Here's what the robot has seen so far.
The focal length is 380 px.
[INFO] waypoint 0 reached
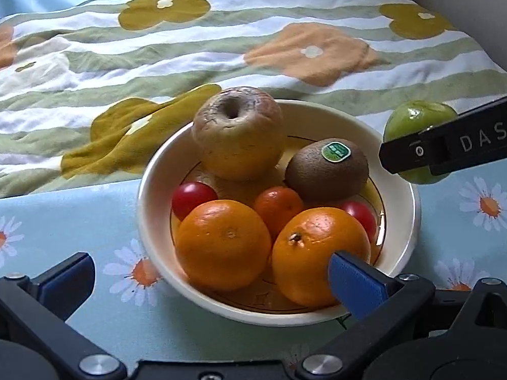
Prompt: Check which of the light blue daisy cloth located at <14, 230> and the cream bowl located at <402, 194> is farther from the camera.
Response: light blue daisy cloth

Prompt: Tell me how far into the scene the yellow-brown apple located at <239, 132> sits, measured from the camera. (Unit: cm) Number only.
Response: 25.7

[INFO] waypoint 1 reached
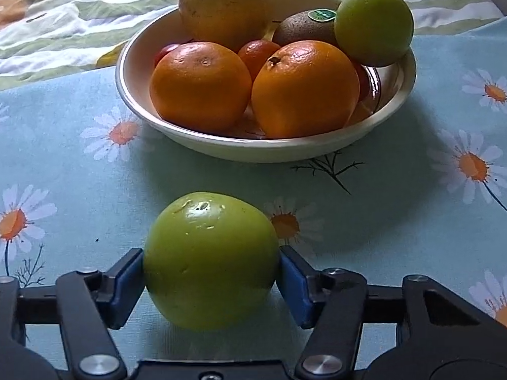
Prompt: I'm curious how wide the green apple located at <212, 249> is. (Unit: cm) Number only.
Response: 4.8

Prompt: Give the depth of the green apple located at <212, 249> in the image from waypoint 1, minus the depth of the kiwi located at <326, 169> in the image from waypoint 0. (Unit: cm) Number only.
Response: -13.5

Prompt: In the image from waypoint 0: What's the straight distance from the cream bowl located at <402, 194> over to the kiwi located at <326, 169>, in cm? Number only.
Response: 6.0

